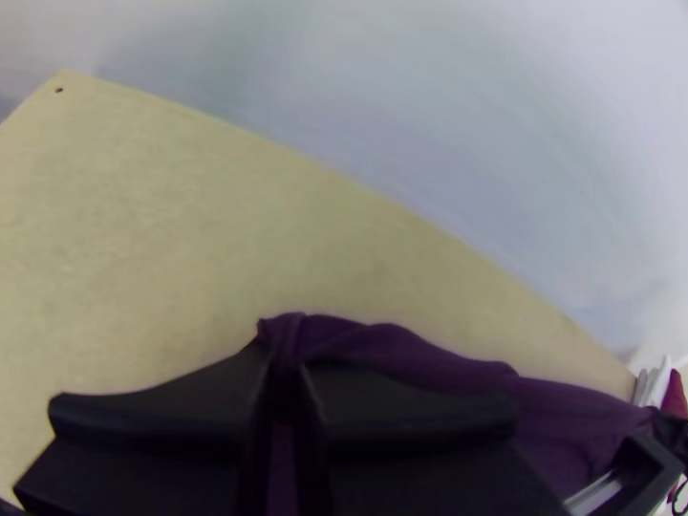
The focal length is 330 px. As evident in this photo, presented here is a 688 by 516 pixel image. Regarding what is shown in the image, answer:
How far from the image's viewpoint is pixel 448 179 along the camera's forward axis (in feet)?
1.060

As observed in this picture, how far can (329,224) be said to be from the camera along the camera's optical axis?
21.6 cm

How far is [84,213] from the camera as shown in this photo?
0.142 metres

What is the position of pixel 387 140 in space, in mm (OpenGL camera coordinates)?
(44, 111, -300)

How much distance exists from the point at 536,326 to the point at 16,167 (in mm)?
450

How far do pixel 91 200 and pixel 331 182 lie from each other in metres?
0.162

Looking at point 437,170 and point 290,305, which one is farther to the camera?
point 437,170

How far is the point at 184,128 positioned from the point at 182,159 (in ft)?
0.098

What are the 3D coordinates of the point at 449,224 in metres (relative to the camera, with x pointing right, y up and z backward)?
(0.124, 0.039, -0.371)

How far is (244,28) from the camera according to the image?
0.710 feet

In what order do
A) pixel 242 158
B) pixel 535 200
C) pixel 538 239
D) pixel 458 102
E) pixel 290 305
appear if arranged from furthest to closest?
pixel 538 239
pixel 535 200
pixel 458 102
pixel 242 158
pixel 290 305

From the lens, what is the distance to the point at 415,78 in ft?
0.798

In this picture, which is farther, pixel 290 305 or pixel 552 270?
pixel 552 270

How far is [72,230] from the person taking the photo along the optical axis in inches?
5.33

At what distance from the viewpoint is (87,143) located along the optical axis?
0.159m

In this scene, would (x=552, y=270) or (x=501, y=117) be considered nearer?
(x=501, y=117)

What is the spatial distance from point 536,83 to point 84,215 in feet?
1.128

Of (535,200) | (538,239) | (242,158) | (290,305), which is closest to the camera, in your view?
(290,305)

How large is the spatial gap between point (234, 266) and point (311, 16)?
0.658ft

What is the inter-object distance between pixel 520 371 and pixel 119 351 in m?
0.294

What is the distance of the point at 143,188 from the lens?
16.6 cm

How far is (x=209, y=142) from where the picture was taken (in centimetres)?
20.2

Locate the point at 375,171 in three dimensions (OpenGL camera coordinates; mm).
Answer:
(34, 88, -332)
